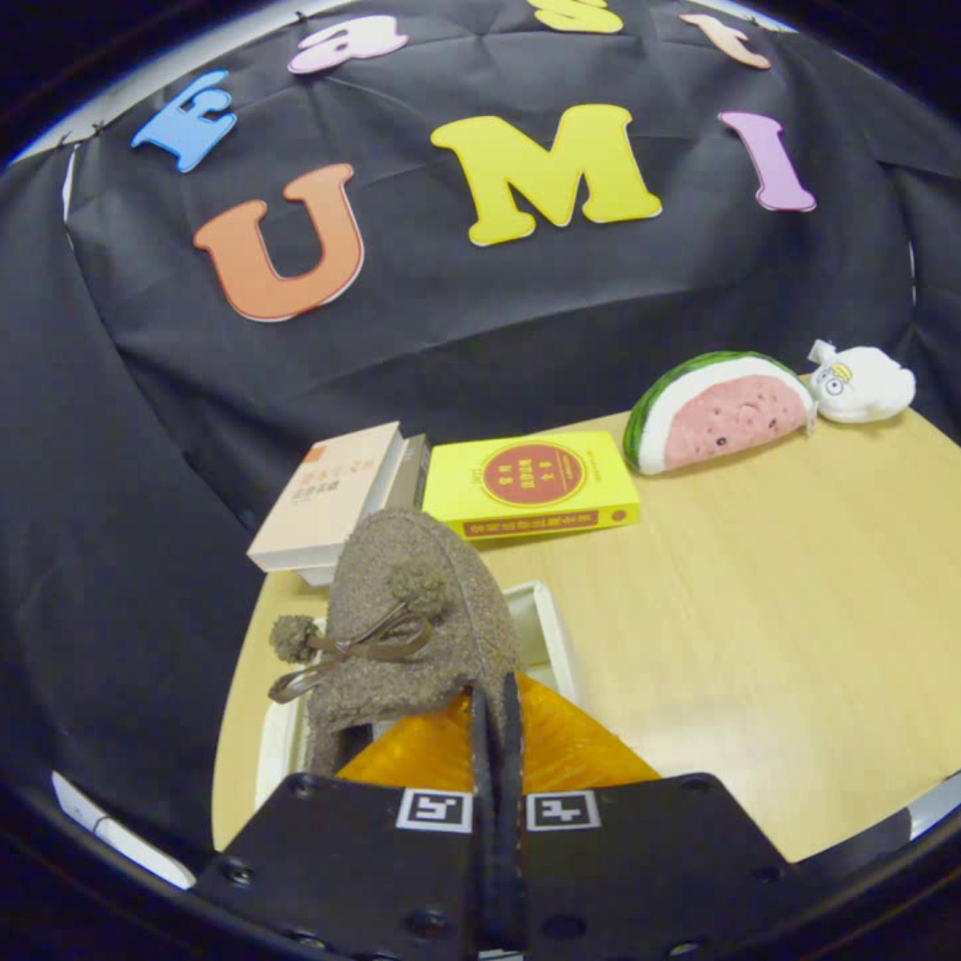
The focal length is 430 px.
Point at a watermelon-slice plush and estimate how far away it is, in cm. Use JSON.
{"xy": [729, 402], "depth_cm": 52.5}
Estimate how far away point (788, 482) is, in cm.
51.4
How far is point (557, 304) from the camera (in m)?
0.717
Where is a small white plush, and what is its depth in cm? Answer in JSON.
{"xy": [858, 382], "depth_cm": 50.4}
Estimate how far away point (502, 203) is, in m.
0.585
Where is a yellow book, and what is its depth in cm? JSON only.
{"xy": [545, 482], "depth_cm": 54.2}
